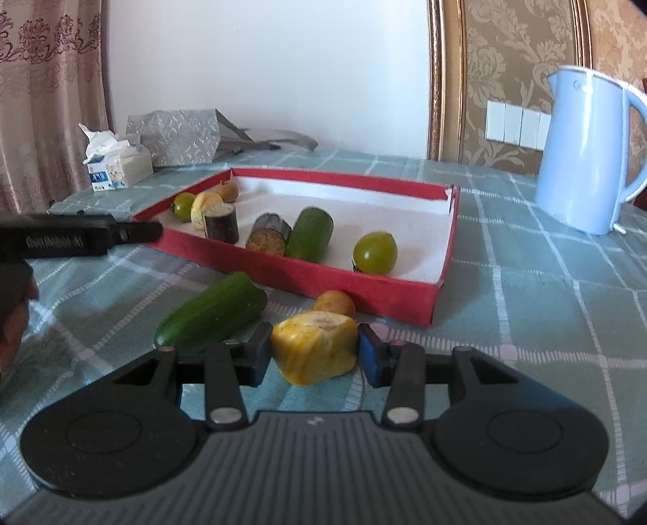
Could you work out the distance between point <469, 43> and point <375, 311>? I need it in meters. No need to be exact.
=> 0.64 m
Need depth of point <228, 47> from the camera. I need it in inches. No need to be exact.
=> 29 in
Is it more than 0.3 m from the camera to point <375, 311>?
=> no
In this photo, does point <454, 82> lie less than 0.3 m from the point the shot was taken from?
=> no
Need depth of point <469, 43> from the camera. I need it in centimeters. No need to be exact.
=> 47 cm
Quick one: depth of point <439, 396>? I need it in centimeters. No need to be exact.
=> 14 cm
